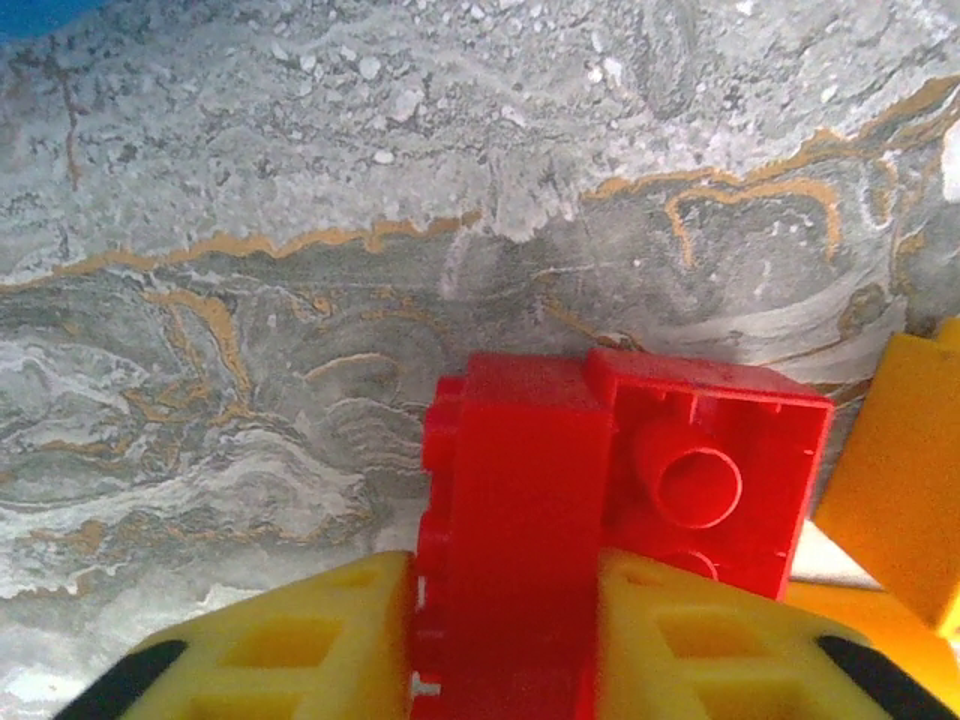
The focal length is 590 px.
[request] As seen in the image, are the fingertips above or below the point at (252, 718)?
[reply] above
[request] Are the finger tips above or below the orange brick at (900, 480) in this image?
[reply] below
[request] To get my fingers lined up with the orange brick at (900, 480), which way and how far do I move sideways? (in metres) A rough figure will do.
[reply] right: 0.06 metres
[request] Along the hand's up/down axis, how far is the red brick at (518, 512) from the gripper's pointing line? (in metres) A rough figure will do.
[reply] up: 0.02 metres
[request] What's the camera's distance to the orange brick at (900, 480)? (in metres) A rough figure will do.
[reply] 0.09 metres
